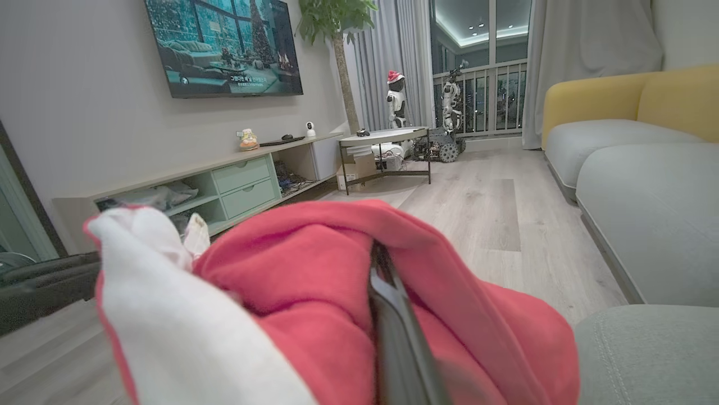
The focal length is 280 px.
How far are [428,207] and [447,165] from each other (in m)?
1.218

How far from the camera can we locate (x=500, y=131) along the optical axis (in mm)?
3521

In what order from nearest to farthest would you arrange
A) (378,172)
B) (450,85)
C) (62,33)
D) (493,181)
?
(62,33) → (493,181) → (378,172) → (450,85)

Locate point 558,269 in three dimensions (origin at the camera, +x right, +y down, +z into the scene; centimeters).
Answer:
(74.7, 24.5, 103.5)

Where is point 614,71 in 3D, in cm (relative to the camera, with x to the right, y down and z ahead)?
(233.0, -120.5, 246.1)

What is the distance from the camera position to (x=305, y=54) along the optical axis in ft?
8.913

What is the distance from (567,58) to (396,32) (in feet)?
6.157

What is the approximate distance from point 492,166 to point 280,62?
211.2 centimetres

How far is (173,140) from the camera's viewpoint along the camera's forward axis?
164.0 centimetres

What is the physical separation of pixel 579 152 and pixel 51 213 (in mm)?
2555

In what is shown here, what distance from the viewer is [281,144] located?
2.138 metres

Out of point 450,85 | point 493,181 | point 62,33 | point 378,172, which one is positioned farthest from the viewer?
point 450,85

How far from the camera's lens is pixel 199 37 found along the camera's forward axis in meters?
1.744

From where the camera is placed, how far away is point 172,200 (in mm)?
1460

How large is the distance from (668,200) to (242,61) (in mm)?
2341

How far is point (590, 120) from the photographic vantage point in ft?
7.153

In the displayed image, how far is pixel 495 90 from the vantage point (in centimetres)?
342.9

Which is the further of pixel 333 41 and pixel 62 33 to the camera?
pixel 333 41

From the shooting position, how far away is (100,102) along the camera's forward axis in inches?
52.88

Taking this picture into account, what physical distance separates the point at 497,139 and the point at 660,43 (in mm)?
1570

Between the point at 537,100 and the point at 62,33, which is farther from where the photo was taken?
the point at 537,100

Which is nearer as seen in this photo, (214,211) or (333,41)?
(214,211)

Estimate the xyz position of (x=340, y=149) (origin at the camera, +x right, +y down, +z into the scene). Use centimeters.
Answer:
(-15.1, -44.0, 228.3)
